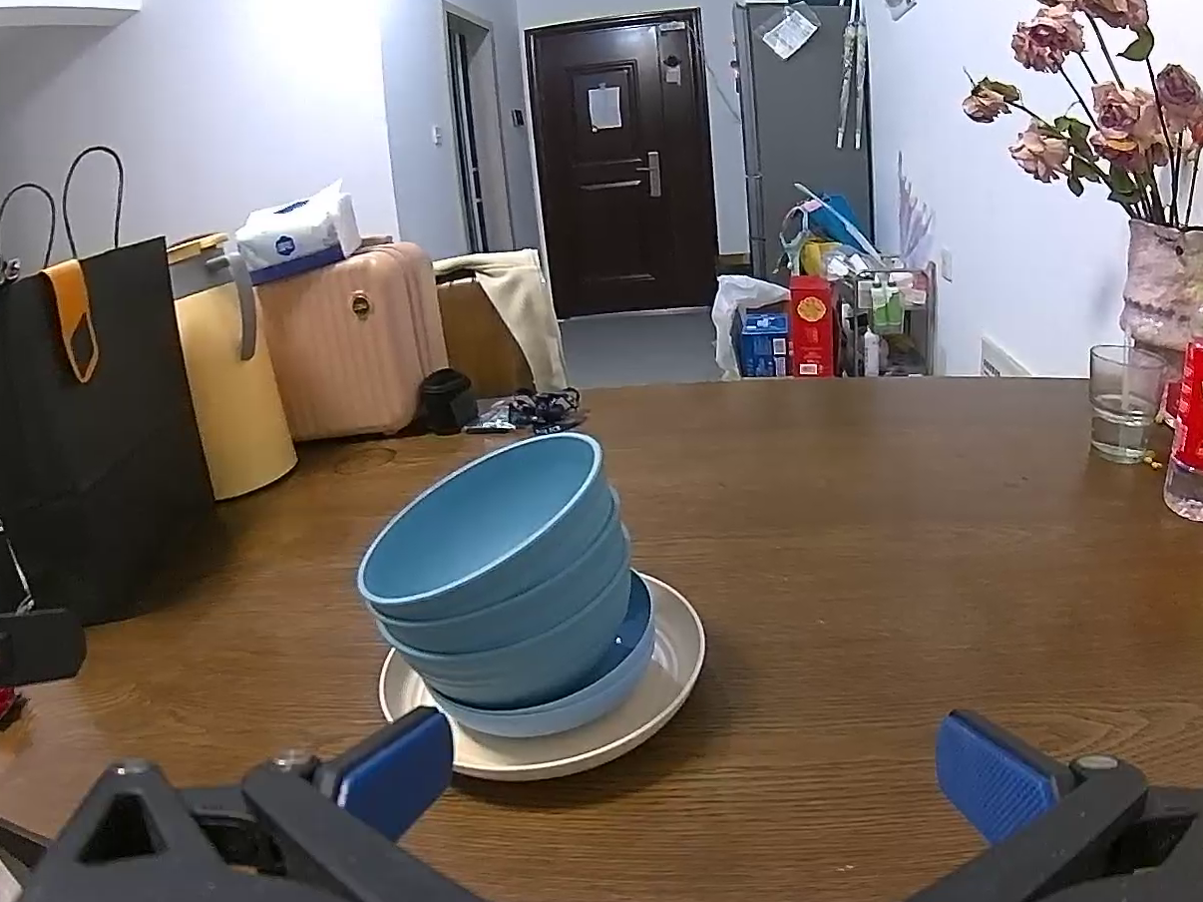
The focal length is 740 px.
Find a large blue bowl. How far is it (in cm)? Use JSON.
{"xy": [515, 515], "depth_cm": 45.6}
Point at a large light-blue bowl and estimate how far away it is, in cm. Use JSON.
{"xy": [532, 673], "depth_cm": 36.4}
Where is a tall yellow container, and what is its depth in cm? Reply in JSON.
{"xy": [243, 425], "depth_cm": 76.2}
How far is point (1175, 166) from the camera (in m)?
0.628
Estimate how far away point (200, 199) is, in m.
2.624
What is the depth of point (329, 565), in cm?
61.5
